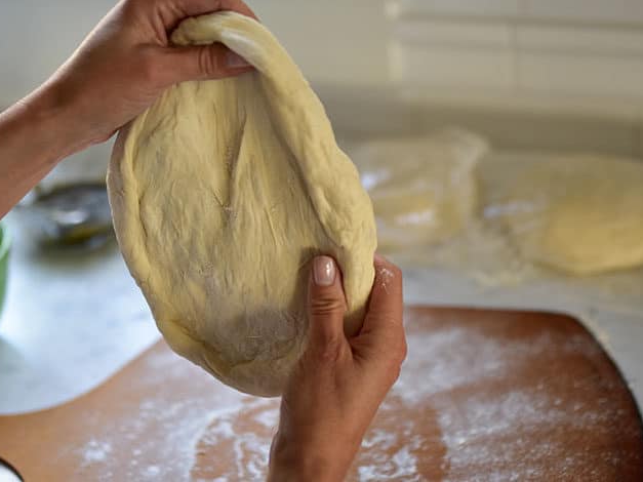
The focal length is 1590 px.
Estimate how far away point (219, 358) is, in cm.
112.8
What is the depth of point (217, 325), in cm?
111.6
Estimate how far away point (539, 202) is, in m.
1.40
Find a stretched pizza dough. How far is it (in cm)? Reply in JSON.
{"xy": [240, 209], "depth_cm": 107.8}
